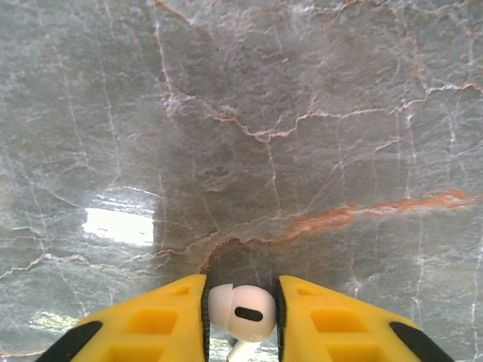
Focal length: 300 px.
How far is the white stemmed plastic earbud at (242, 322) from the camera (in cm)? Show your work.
Actual size: about 1.9 cm
Edges: (211, 322), (275, 322)
Apparent size = 275 - 211 = 64 px
Distance = focal length * actual size / apparent size = 300 * 1.9 / 64 = 8.9 cm
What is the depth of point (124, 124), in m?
0.079
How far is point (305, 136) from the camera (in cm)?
8.0
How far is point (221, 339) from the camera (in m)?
0.099
